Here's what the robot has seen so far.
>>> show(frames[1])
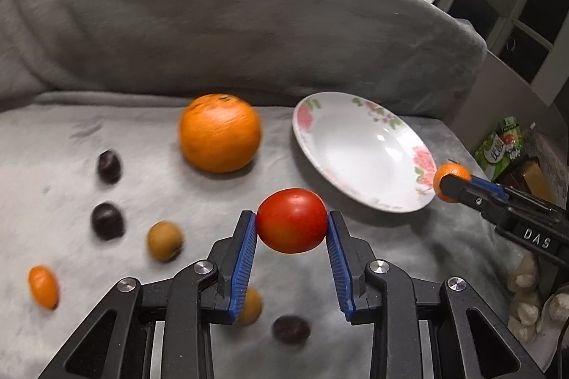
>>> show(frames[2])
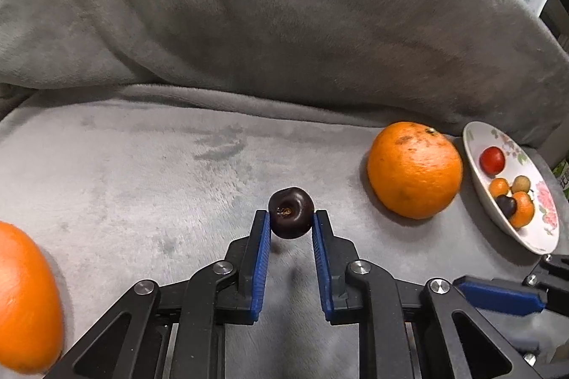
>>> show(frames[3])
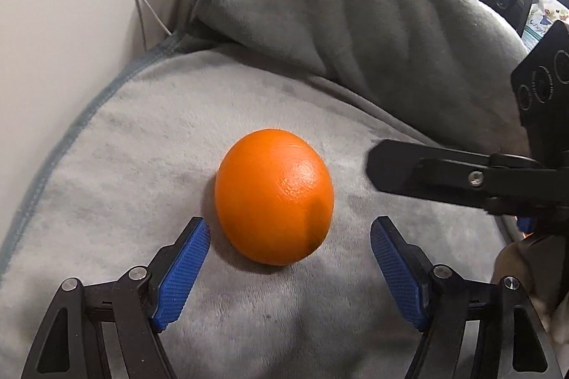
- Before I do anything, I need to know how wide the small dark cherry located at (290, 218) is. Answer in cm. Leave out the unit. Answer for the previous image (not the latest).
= 2.0
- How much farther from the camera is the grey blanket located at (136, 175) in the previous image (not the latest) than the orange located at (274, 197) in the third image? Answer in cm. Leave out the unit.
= 3.2
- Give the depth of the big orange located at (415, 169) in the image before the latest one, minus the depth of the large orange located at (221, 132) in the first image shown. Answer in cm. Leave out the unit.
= -4.5
